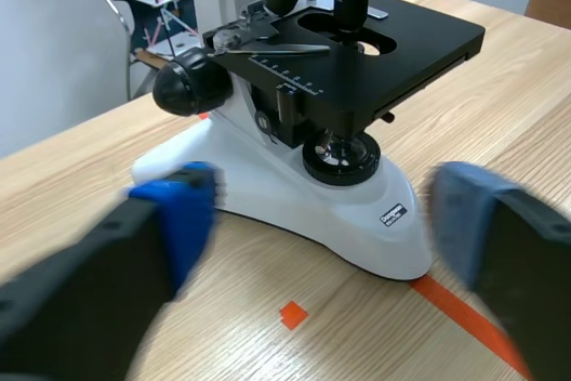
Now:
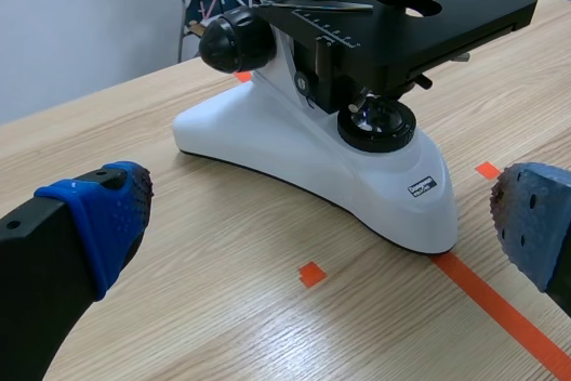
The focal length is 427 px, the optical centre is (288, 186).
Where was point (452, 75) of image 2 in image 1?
hidden
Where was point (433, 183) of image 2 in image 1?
[403, 210]
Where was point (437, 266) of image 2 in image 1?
[416, 291]
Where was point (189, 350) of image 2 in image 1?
out of view
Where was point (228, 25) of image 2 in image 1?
[181, 69]
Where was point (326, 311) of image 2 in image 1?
[312, 352]
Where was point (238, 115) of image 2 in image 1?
[199, 156]
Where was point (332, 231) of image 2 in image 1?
[308, 266]
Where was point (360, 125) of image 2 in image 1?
[326, 159]
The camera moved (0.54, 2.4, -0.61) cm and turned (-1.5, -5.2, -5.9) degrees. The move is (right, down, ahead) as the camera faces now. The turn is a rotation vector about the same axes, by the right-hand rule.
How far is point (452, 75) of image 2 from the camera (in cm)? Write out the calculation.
Match in image 1: hidden, so can't triangulate
Depth by eye ≈ 55.4 cm
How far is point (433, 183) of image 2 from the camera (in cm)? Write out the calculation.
Match in image 1: (403, 210)
Lens distortion: small
Corrected for the turn = (403, 210) rotated by (1.5, 5.2, 5.9) degrees = (443, 213)
Shift in y = 213 - 183 = 30 px
Pixels from centre = 213 - 186 = 27 px
Depth = (focal length * move down - pixels from centre * move ahead) / shift = (427 * 2.4 - 27 * (-0.61)) / 30 = (1024.8 - (-16.47)) / 30 = 1041.27 / 30 = 34.7 cm
